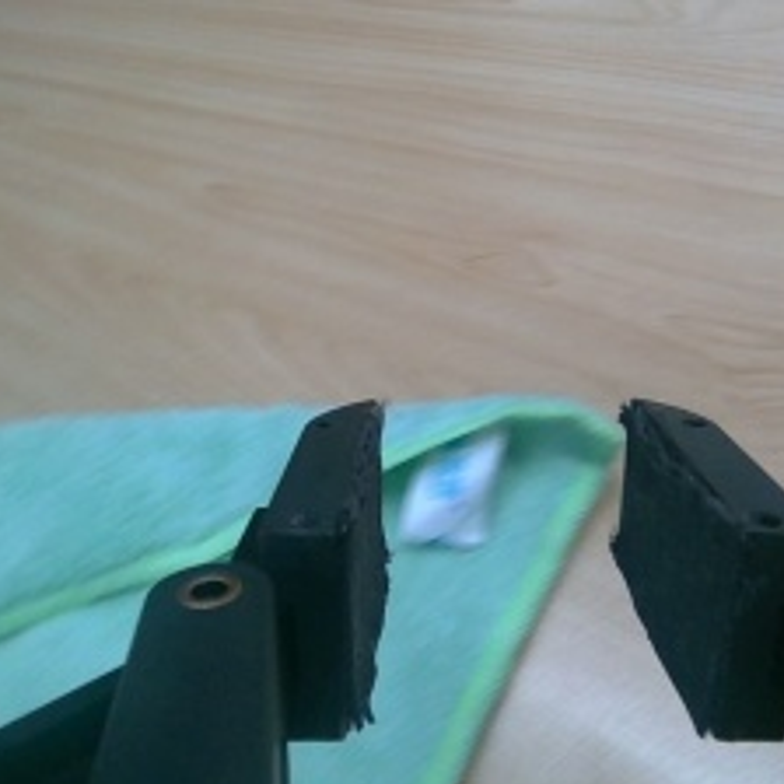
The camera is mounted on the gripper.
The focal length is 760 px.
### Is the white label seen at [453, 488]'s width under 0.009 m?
No

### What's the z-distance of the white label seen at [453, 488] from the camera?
203 mm

